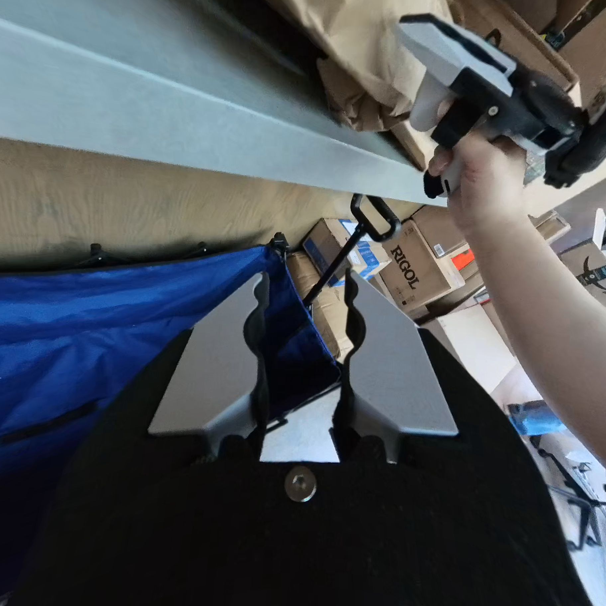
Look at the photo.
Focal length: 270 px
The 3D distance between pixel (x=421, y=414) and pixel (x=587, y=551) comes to 358.5 cm.
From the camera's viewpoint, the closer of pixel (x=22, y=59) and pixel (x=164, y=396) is pixel (x=164, y=396).
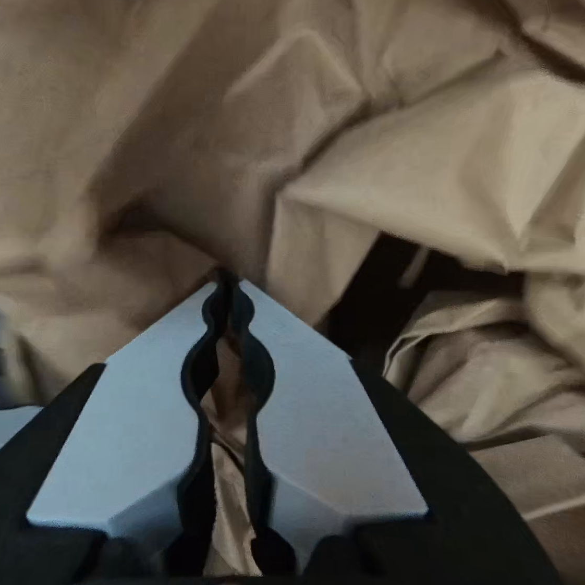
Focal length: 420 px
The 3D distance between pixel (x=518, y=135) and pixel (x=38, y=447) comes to 13.2 cm.
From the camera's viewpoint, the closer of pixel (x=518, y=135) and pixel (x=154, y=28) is pixel (x=154, y=28).
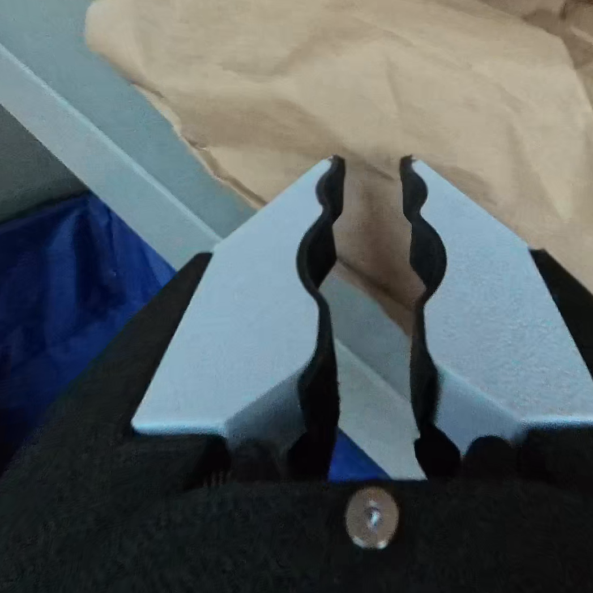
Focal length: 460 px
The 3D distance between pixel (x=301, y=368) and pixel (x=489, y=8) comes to 13.5 cm.
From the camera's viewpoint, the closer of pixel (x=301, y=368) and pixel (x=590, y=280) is pixel (x=301, y=368).
